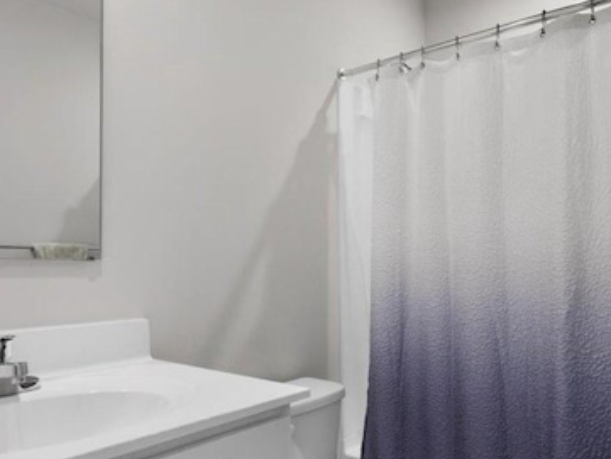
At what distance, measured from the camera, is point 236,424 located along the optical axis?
90 centimetres

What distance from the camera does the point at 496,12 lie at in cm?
251

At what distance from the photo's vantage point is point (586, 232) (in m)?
1.42

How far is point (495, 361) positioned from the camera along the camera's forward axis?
155 centimetres

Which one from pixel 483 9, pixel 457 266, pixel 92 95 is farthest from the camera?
pixel 483 9

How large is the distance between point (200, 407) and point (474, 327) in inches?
39.6

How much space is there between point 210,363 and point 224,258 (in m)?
0.32

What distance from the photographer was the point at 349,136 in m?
1.98

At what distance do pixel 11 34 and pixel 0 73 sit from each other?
10 cm

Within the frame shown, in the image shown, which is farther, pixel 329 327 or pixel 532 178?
pixel 329 327

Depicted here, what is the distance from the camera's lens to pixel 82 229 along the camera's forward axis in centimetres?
126

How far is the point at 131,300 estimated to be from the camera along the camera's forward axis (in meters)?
1.35

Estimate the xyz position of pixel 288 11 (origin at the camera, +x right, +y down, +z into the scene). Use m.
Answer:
(-0.06, -0.77, 1.92)

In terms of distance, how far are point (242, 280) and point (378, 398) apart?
2.07ft

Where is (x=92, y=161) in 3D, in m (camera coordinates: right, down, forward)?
(-0.53, -0.16, 1.29)

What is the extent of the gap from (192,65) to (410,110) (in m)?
0.73

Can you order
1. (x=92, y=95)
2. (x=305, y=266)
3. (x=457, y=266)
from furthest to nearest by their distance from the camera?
1. (x=305, y=266)
2. (x=457, y=266)
3. (x=92, y=95)

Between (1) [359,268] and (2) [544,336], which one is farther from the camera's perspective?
(1) [359,268]

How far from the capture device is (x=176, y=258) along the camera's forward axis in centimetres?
147

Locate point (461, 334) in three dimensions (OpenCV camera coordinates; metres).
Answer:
(0.49, 0.34, 1.61)

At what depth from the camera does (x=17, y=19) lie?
1.23 metres

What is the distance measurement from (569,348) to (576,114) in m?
0.64

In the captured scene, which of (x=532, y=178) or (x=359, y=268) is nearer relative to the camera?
(x=532, y=178)
